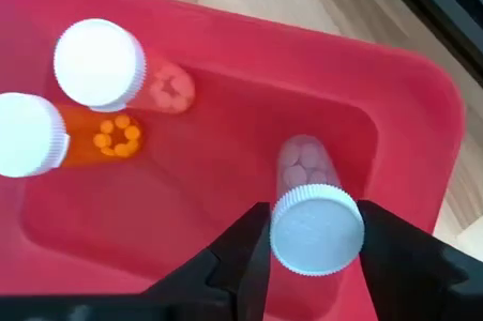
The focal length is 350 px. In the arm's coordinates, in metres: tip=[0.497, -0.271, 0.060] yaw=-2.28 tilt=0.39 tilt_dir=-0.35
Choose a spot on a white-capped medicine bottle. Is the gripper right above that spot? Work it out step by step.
White-capped medicine bottle: pixel (314, 218)
Going straight down, the gripper lands at: (321, 221)
Error right in the picture ~ -0.001 m
Error up in the picture ~ 0.003 m
Picture right, in the arm's axes = (cos(yaw), sin(yaw)) = (cos(-2.28), sin(-2.28)) = (-0.651, -0.759)
Picture up, in the arm's axes = (-sin(yaw), cos(yaw)) = (0.759, -0.651)
Move = error right * picture right + error up * picture up = -0.001 * (-0.651, -0.759) + 0.003 * (0.759, -0.651) = (0.003, -0.001) m
New position = tip + move = (0.497, -0.271) + (0.003, -0.001) = (0.500, -0.272) m
Distance to move = sqrt(0.003**2 + (-0.001)**2) = 0.003 m
Lined up (within 0.02 m)? 0.003 < 0.02, so yes
